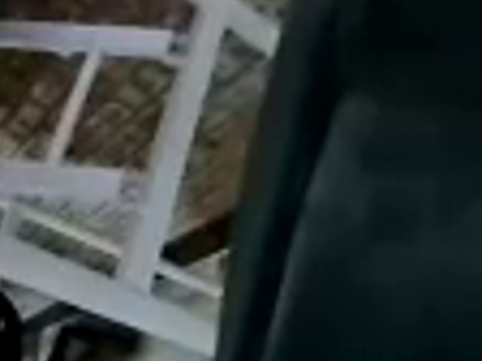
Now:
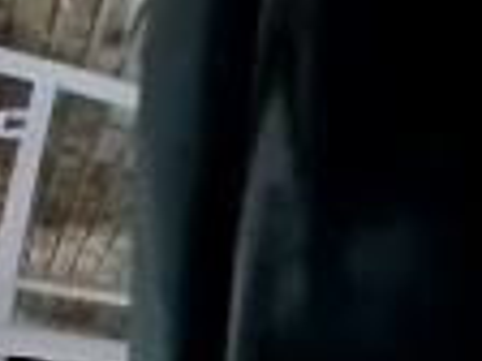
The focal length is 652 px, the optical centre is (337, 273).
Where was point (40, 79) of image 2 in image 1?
[208, 7]
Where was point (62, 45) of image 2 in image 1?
out of view
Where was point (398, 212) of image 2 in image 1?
moved
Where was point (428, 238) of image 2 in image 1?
moved
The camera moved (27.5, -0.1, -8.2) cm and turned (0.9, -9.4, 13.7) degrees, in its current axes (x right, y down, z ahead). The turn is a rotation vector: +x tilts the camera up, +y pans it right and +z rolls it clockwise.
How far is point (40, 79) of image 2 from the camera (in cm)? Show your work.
In image 1: (208, 7)
Lens distortion: too large to triangulate
Estimated depth ≈ 74.3 cm
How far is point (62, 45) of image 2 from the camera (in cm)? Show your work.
In image 1: out of view, so can't triangulate
Estimated depth ≈ 88.1 cm
